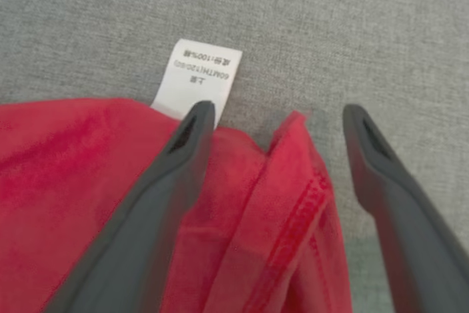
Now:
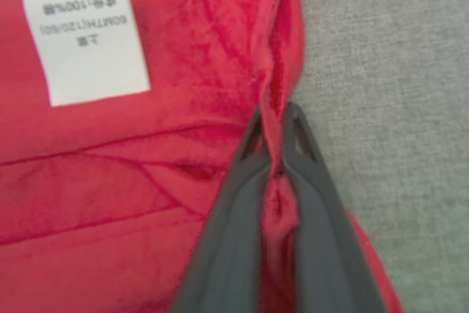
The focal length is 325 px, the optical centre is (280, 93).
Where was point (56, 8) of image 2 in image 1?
moved
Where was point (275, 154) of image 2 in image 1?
moved
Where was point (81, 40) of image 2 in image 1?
moved
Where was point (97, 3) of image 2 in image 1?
moved
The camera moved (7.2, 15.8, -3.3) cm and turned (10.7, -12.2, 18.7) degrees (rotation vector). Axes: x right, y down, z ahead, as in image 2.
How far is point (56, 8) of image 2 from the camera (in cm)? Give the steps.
Match in image 1: it moved, so can't triangulate
Depth by eye ≈ 8.1 cm
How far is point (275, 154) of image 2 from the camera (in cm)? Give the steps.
Match in image 1: it moved, so can't triangulate
Depth by eye ≈ 8.0 cm
